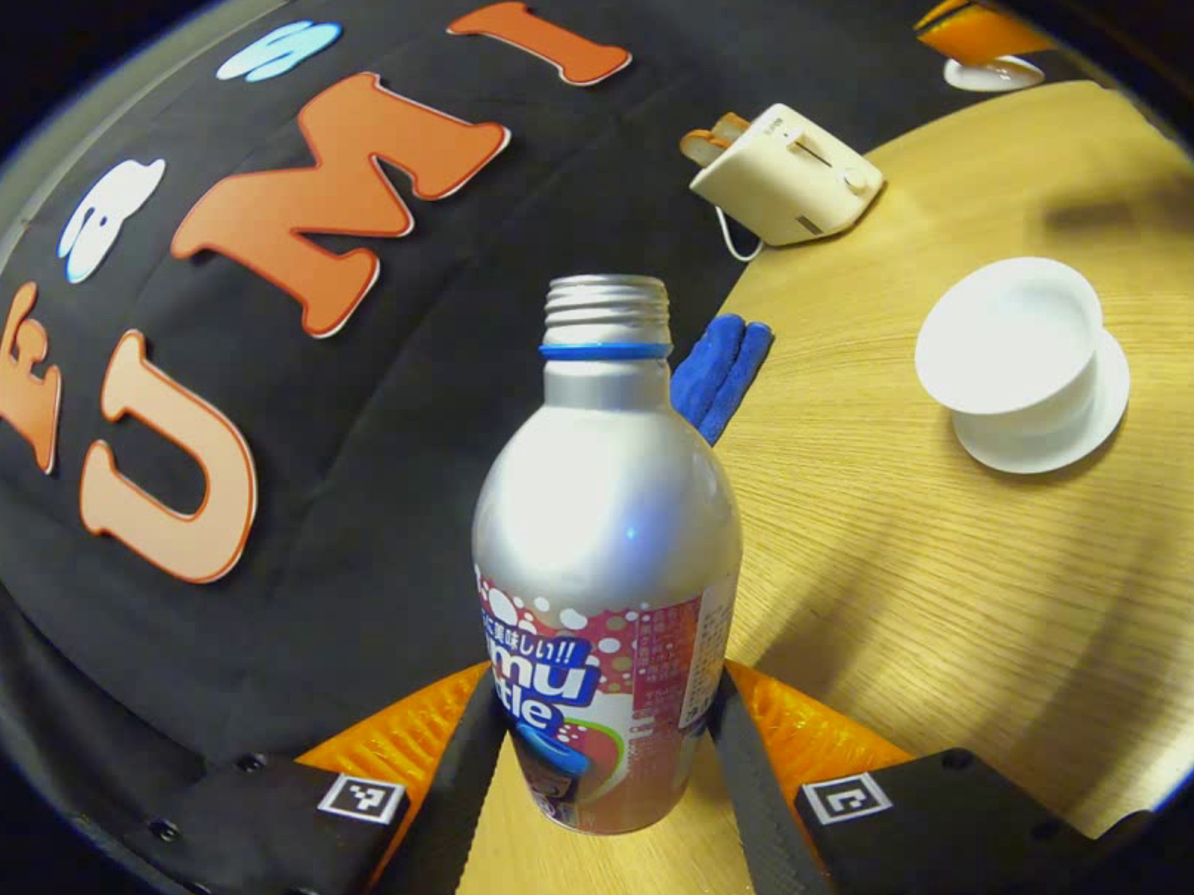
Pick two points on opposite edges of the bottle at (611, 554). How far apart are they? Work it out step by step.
Physical size ≈ 5.5 cm
Edges: (473, 554), (741, 554)
Size in the image = 741 - 473 = 268 px
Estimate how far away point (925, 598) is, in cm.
14.6
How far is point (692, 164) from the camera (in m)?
0.45
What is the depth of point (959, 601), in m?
0.13
